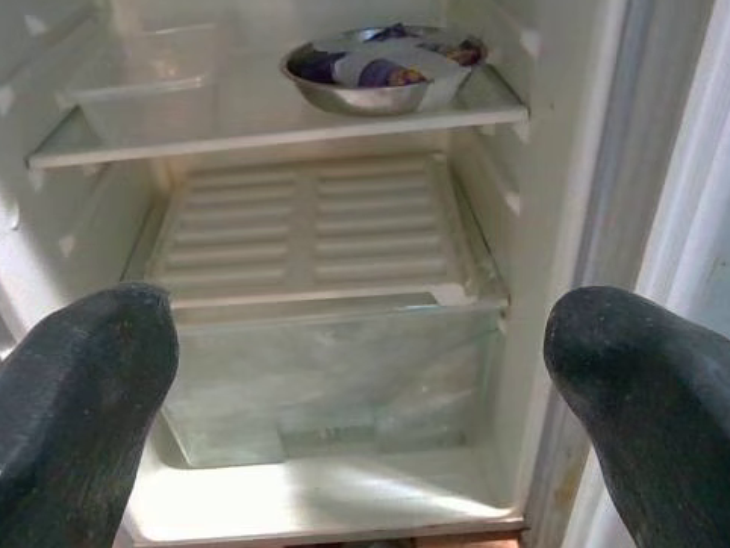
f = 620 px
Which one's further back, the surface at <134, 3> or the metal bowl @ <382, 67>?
surface at <134, 3>
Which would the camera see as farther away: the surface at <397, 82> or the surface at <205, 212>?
surface at <205, 212>
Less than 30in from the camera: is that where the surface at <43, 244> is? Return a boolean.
True
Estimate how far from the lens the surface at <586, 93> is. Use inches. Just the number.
14.2
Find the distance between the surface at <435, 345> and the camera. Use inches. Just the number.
24.0
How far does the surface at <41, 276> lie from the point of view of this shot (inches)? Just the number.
18.6
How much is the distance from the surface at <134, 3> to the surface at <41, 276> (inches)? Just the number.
13.1
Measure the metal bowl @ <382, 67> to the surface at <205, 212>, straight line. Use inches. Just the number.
11.7
